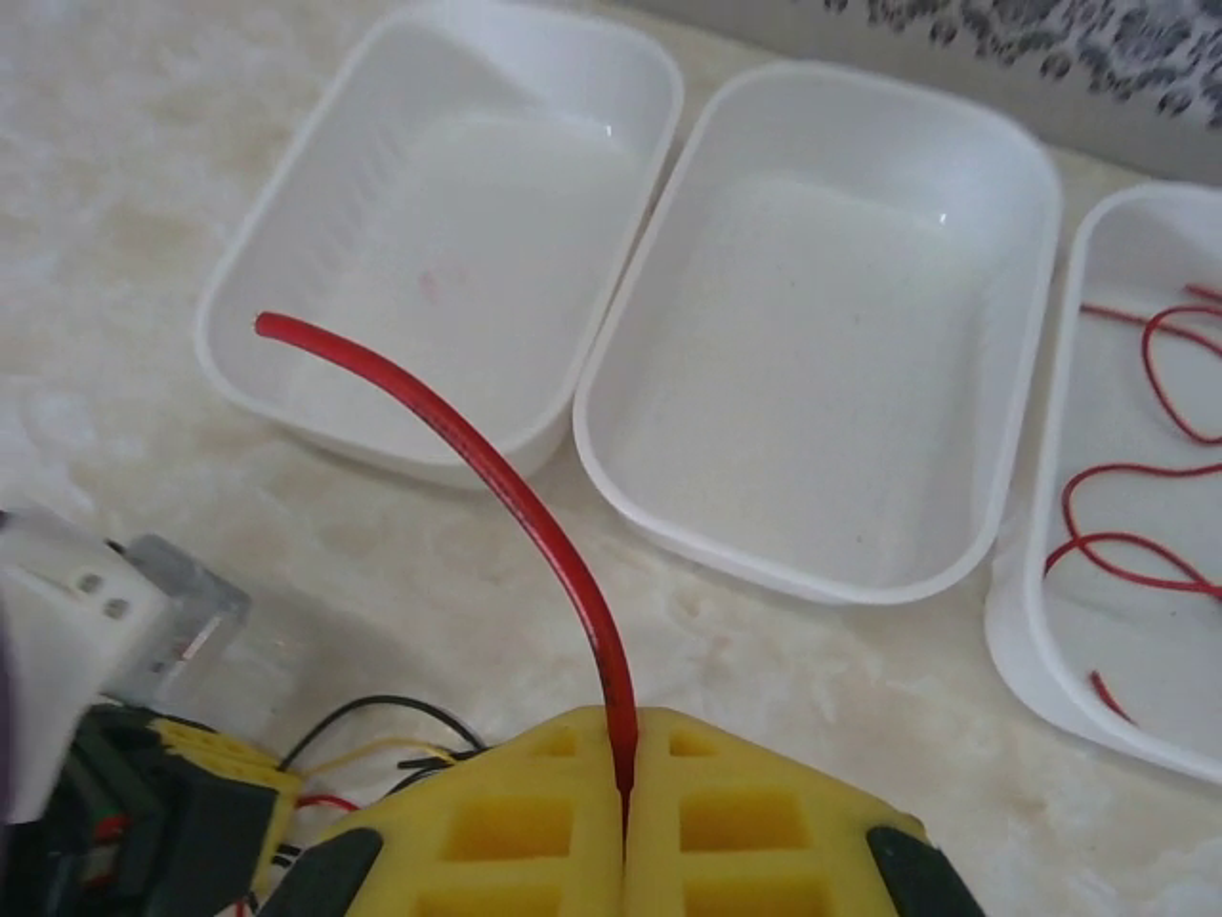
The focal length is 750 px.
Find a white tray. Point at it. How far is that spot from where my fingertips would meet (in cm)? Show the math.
Where the fingertips would meet: at (616, 750), depth ≈ 9.3 cm
White tray: at (804, 390), depth ≈ 35.8 cm
Forward = object depth - fingertip depth = 35.8 - 9.3 = 26.5 cm
Right of the fingertips ≈ 9.1 cm
Down from the fingertips ≈ -7.1 cm
Straight-line distance = √(forward² + right² + down²) = √(26.5² + 9.1² + (-7.1)²) = 28.9 cm
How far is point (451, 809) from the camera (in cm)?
6.8
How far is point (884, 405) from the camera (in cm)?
35.4
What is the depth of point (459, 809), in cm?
6.9
